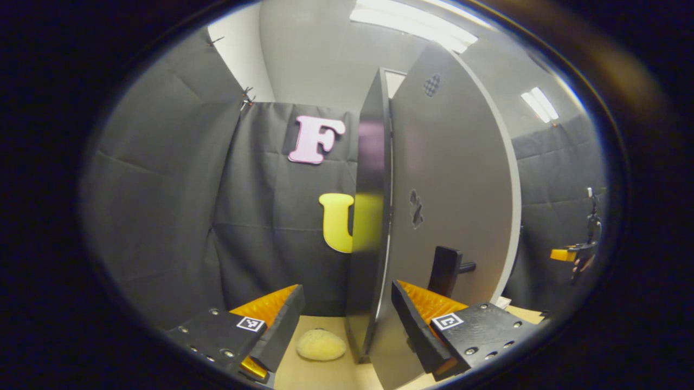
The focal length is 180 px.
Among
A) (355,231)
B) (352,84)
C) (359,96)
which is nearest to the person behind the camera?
(355,231)

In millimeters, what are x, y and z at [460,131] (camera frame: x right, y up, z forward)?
(133, 88, 156)

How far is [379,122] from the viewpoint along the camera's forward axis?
1.278ft

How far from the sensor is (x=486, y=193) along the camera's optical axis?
124 mm

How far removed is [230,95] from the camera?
0.656 m

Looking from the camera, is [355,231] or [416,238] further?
[355,231]

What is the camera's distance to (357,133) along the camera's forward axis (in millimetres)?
982

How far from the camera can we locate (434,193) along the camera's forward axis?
211 millimetres

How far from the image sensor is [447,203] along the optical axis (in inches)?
7.23

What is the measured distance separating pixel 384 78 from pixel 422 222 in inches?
17.87

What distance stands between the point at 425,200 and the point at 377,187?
16.6 cm

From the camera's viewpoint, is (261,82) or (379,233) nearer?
(379,233)

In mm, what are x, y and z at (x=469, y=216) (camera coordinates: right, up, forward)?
(127, -22, 144)

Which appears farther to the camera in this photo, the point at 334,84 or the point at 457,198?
the point at 334,84

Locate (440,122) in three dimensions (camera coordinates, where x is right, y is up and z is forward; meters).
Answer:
(0.131, 0.118, 0.192)

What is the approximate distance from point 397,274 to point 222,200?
2.648 ft

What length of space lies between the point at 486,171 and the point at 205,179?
89.4cm

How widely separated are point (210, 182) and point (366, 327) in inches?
33.99

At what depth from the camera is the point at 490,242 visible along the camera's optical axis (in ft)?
0.363

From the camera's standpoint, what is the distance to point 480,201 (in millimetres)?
132

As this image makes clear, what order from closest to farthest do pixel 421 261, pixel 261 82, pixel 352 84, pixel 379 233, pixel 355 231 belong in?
pixel 421 261
pixel 379 233
pixel 355 231
pixel 261 82
pixel 352 84

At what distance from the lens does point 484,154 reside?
0.402 feet

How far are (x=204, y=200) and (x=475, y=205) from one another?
870 mm
